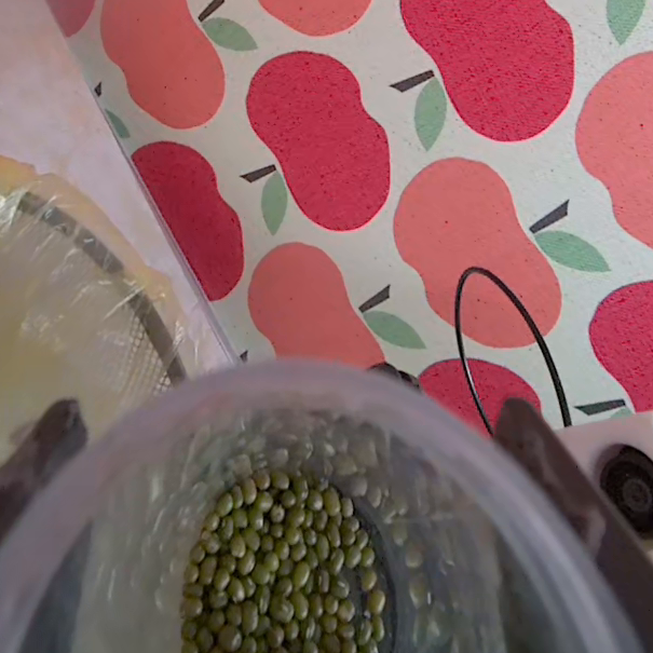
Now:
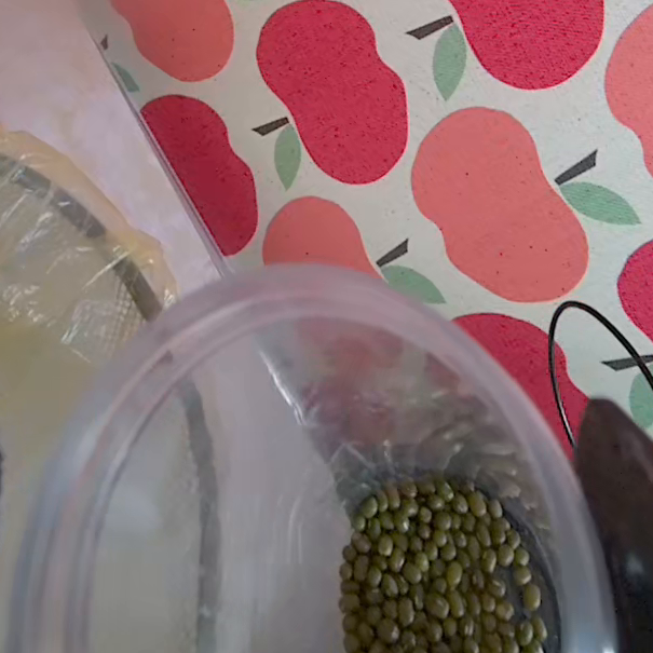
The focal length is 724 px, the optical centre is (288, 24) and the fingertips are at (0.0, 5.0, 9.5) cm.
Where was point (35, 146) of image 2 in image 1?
[63, 188]
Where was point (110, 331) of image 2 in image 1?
[125, 361]
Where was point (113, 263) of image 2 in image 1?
[129, 297]
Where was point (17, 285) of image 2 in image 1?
[46, 314]
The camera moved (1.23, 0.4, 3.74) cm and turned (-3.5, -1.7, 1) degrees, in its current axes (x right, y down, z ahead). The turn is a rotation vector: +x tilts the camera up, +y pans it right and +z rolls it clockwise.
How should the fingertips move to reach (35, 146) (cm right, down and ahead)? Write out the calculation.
Same point in image 1: (63, 188)
Lens distortion: small
Corrected for the turn = (63, 188) rotated by (3.5, 1.7, -1) degrees = (91, 144)
Disparity in x = 91 - 35 = 56 px
Pixels from centre = 91 - 288 = -197 px
Depth = (focal length * move right - pixels from centre * move ahead) / disparity = (724 * 1.23 - (-197) * 3.74) / 56 = (890.52 - (-736.78)) / 56 = 1627.3 / 56 = 29.1 cm
Right of the camera ≈ -10.2 cm
Down from the camera ≈ 4.6 cm
Offset = (right, down, depth) - fingertips = (-10.2, 4.6, 29.1) - (0.0, 5.0, 9.5) = (-10.2, -0.4, 19.6) cm
Would closing now pinch that exact spot? no
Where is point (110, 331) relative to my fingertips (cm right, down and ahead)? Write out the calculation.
Same point in image 1: (125, 361)
Lens distortion: small
Corrected for the turn = (125, 361) rotated by (3.5, 1.7, -1) degrees = (157, 309)
Disparity in x = 157 - 110 = 47 px
Pixels from centre = 157 - 288 = -131 px
Depth = (focal length * move right - pixels from centre * move ahead) / disparity = (724 * 1.23 - (-131) * 3.74) / 47 = (890.52 - (-489.94)) / 47 = 1380.46 / 47 = 29.4 cm
Right of the camera ≈ -7.2 cm
Down from the camera ≈ 11.7 cm
Offset = (right, down, depth) - fingertips = (-7.2, 11.7, 29.4) - (0.0, 5.0, 9.5) = (-7.2, 6.7, 19.9) cm
Would closing now pinch that exact spot? no
